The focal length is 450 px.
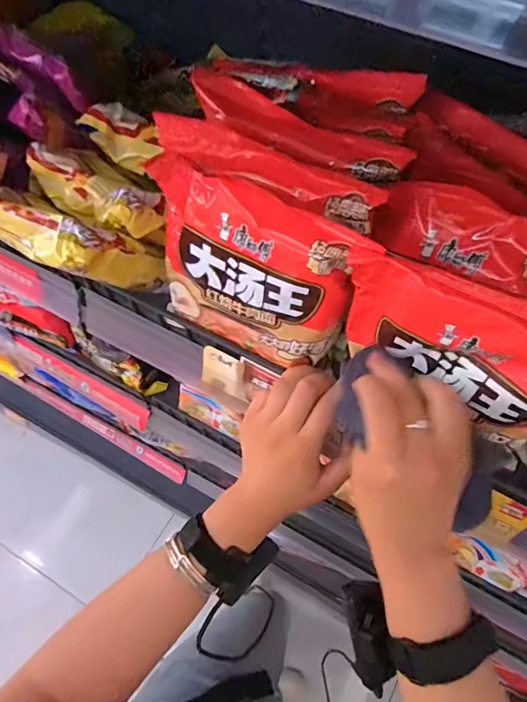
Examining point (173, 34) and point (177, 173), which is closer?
point (177, 173)

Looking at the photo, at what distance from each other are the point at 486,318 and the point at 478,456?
10.5 centimetres

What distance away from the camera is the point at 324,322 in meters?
0.324

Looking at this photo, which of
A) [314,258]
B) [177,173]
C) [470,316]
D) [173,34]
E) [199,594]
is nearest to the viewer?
[470,316]

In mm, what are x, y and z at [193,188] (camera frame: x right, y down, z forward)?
(-46, -105, 311)

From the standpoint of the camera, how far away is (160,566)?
1.208ft

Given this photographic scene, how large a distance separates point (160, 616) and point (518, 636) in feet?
2.780

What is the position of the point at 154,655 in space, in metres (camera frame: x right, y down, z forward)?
(-0.090, 0.251, 0.345)

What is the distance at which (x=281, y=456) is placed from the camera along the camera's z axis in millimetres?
347

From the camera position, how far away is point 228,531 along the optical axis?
14.00 inches

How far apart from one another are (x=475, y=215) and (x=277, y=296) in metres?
0.134

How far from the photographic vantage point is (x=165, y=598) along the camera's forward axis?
1.184ft

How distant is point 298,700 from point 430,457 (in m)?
1.239

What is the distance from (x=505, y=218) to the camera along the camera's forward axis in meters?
0.279

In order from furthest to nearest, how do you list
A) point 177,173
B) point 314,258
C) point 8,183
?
point 8,183 → point 177,173 → point 314,258

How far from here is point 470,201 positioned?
290 millimetres

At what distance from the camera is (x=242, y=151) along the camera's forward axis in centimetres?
32.4

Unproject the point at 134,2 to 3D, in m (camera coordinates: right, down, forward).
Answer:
(-0.174, -0.467, 0.674)

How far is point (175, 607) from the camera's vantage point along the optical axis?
1.181 ft

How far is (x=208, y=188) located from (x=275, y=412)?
16.6 cm

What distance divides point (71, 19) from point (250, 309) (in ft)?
1.835

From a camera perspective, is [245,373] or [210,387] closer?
[245,373]

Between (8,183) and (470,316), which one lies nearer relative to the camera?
(470,316)
